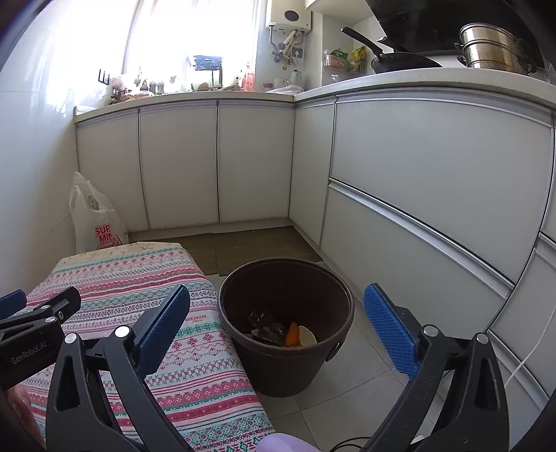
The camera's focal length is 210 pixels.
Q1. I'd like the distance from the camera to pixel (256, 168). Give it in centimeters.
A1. It's 111.1 cm away.

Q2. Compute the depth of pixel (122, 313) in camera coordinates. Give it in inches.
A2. It's about 12.9 in away.

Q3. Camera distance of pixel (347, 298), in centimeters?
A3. Depth: 39.5 cm.

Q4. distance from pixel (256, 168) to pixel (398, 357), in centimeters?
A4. Straight line: 112.1 cm.

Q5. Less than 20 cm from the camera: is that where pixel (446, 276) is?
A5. No

